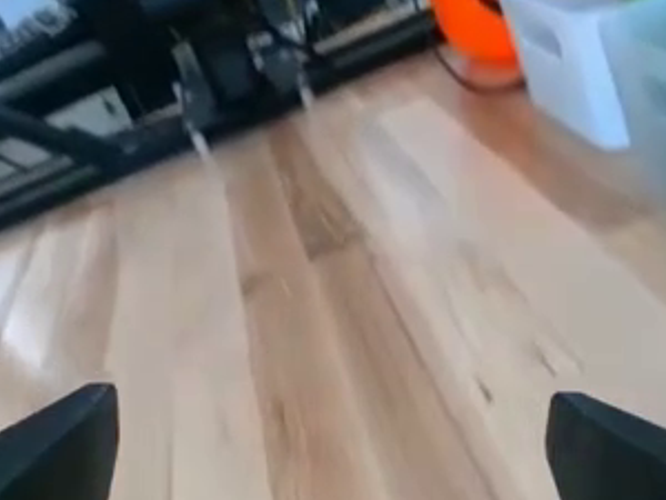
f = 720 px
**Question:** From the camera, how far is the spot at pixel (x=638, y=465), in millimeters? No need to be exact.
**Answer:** approximately 87mm

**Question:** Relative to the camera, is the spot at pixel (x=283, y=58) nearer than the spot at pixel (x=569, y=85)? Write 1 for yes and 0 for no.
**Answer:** 0

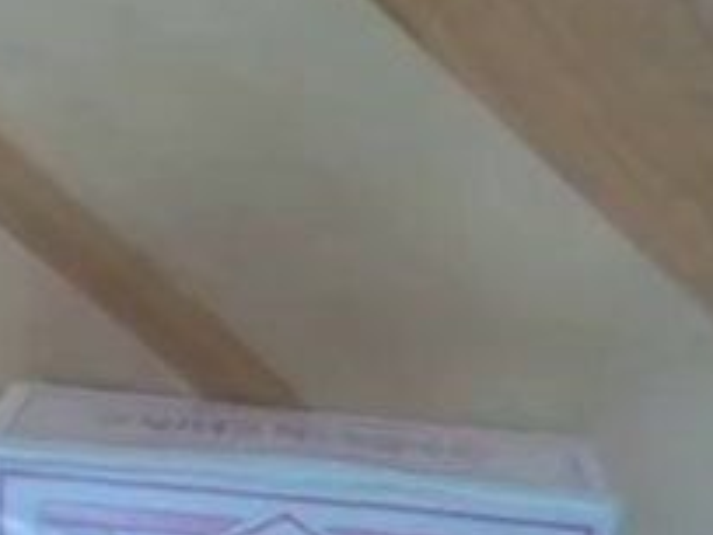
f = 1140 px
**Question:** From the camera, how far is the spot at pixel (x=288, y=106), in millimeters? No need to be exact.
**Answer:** approximately 120mm

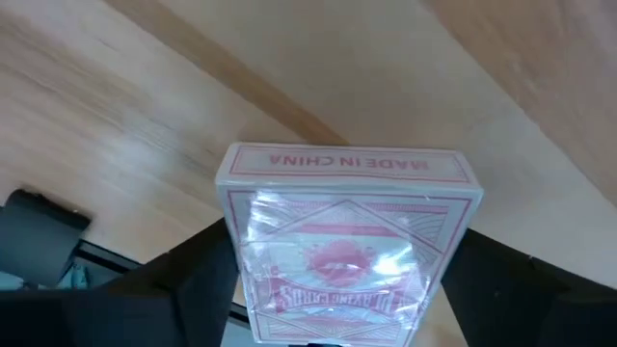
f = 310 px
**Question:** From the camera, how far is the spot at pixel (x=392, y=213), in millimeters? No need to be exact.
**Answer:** approximately 79mm

